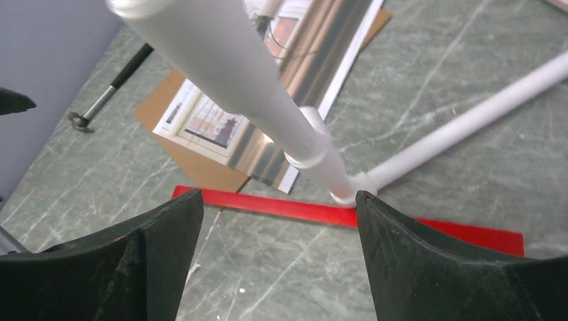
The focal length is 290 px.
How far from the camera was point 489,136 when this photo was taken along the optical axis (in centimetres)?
34.5

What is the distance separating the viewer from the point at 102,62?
0.684m

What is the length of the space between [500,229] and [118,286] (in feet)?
1.178

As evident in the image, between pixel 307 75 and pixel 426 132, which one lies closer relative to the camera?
pixel 426 132

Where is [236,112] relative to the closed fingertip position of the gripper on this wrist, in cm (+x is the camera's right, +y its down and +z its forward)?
(-1.8, -4.0, -1.6)

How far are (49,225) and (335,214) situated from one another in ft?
1.805

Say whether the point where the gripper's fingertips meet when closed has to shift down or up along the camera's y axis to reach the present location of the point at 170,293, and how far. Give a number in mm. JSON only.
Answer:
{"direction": "down", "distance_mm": 33}

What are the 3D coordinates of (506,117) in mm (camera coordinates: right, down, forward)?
(262, -50, 347)

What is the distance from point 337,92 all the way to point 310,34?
0.132m

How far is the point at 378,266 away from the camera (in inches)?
4.51

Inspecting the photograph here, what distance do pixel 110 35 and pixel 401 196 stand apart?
0.776 meters

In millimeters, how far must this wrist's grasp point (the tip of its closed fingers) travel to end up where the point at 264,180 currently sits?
274

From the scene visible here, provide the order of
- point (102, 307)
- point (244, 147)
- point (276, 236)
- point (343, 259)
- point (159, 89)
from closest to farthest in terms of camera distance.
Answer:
point (102, 307) < point (343, 259) < point (276, 236) < point (244, 147) < point (159, 89)

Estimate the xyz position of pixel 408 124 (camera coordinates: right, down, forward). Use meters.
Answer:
(0.158, -0.047, 0.384)

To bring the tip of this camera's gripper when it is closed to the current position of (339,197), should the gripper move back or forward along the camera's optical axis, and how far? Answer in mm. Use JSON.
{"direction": "forward", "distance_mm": 168}

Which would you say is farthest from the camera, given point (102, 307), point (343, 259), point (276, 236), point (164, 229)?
point (276, 236)

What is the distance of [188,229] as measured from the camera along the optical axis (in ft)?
0.423

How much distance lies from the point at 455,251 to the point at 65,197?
2.230 ft

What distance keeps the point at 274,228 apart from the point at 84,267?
1.108ft

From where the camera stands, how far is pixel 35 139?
0.645 meters

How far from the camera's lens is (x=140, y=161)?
1.715ft

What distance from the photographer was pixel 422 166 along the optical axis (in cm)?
35.8

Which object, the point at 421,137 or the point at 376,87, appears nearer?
the point at 421,137

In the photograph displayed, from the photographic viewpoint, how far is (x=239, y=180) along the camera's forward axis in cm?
43.5

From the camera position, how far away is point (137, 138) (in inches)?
21.62

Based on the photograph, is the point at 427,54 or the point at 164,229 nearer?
the point at 164,229

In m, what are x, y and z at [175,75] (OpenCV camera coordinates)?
(-0.225, -0.166, 0.571)
